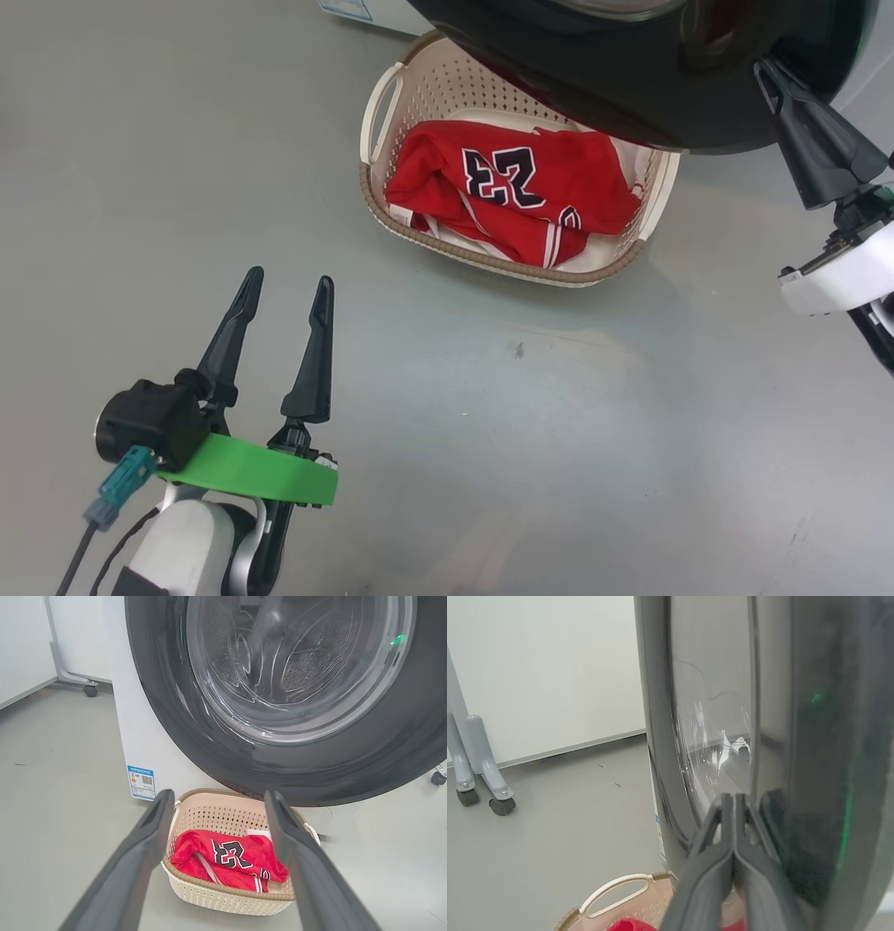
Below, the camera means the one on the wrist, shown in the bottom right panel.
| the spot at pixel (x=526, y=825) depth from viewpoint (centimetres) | 89.0 |
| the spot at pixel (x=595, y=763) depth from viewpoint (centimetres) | 123.5 |
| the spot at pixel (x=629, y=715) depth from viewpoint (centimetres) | 122.5 |
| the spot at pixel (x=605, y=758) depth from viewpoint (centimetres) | 127.8 |
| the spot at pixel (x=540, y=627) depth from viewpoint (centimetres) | 100.5 |
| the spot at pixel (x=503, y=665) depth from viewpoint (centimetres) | 99.3 |
